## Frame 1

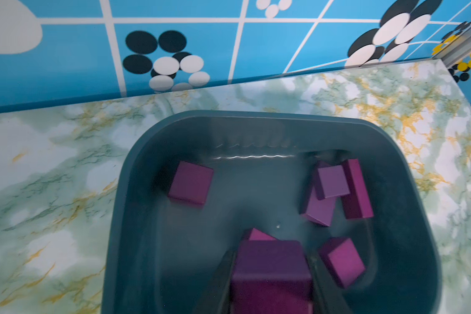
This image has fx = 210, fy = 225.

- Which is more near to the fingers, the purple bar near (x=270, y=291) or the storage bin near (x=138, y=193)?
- The purple bar
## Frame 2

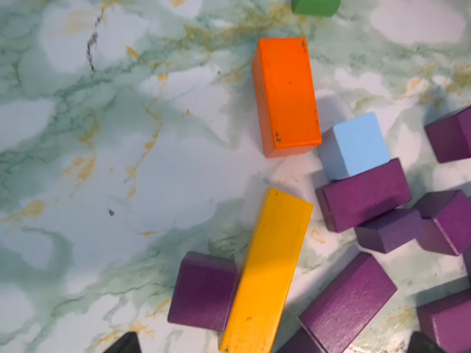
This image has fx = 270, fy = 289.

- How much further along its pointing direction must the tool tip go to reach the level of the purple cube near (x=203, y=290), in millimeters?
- About 40 millimetres
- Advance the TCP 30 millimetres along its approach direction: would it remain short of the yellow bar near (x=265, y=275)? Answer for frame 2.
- Yes
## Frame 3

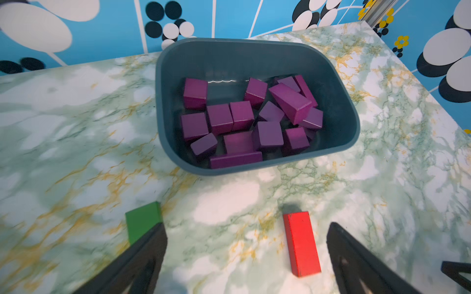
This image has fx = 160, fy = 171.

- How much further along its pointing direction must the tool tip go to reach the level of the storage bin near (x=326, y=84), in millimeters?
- About 206 millimetres
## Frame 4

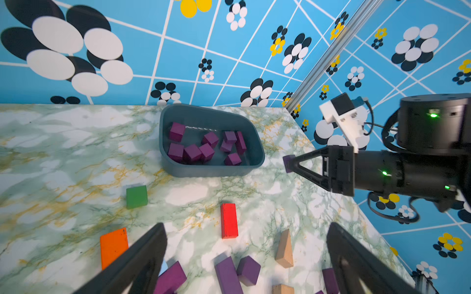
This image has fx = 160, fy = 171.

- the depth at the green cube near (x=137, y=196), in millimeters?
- About 284 millimetres
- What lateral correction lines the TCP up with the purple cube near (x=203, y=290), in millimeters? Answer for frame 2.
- Left by 33 millimetres
